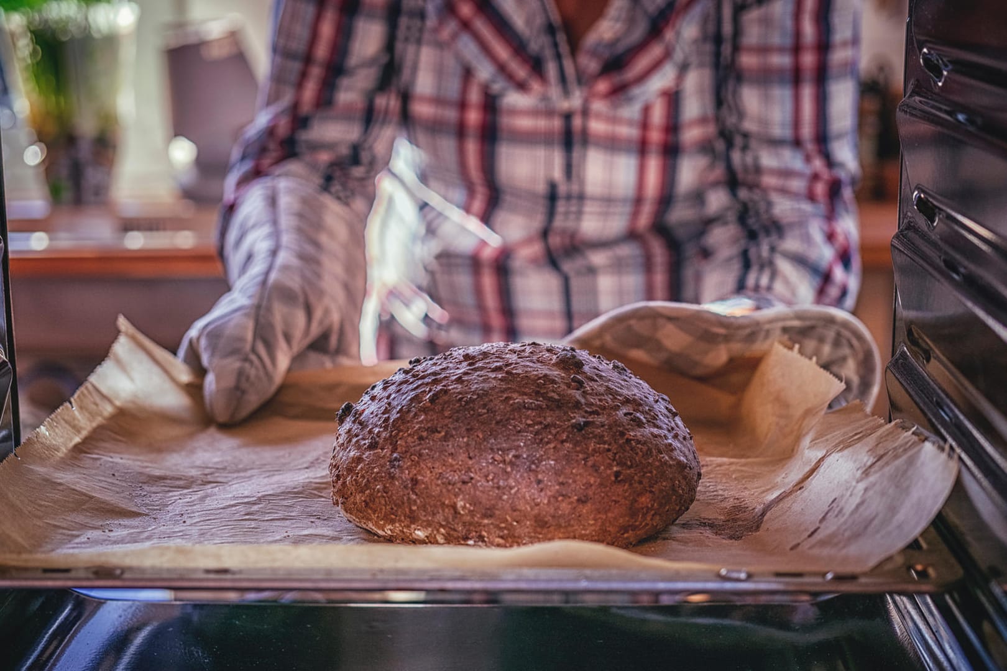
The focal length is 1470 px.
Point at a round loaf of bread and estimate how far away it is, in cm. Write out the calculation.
Location: (514, 451)
Opposite edges: (332, 451), (695, 451)
Size in pixels = 695 - 332 = 363 px
True size ≈ 18.8 cm
Depth = focal length * true size / size in pixels = 1470 * 18.8 / 363 = 76.1 cm
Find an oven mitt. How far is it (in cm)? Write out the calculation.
Location: (738, 338)
Opposite edges: (569, 335), (877, 353)
Size in pixels = sqrt((877 - 569)^2 + (353 - 335)^2) = 309 px
True size ≈ 18.4 cm
Depth = focal length * true size / size in pixels = 1470 * 18.4 / 309 = 87.5 cm
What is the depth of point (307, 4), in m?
1.181
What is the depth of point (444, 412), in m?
0.770
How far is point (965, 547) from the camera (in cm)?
63.1
